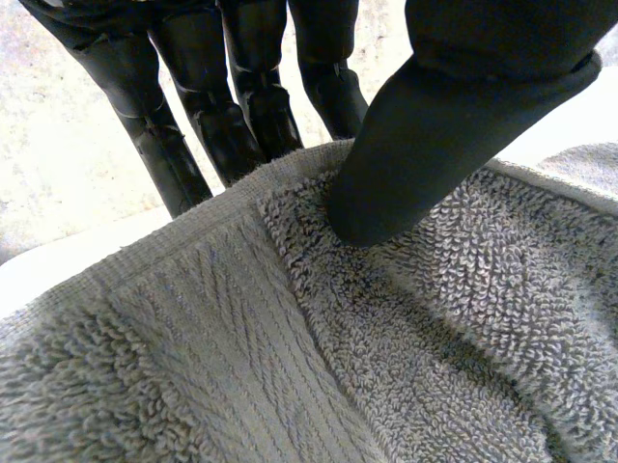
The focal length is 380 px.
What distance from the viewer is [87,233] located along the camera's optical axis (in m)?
0.588

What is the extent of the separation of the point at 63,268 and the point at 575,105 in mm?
808

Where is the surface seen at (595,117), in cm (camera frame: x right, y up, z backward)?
(40.8, 16.8, -53.7)

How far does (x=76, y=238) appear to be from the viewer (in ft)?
1.907

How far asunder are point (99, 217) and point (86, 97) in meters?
0.182

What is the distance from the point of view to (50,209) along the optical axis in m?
0.576

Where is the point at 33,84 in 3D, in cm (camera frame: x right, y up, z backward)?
(-37.9, 20.6, -51.5)

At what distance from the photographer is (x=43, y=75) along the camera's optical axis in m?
0.515

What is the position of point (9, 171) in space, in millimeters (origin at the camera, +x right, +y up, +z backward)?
(-432, 91, -540)

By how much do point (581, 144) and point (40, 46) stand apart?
2.325 feet

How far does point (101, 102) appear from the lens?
55.0cm

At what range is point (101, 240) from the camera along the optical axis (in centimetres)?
55.0

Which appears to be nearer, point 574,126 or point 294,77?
point 574,126

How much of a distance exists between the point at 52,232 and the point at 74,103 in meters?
0.203

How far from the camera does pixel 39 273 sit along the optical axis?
19.47 inches

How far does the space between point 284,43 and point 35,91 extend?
366mm

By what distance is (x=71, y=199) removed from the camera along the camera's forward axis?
58.1 centimetres

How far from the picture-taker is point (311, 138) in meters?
0.683

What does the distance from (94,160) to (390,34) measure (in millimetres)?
536
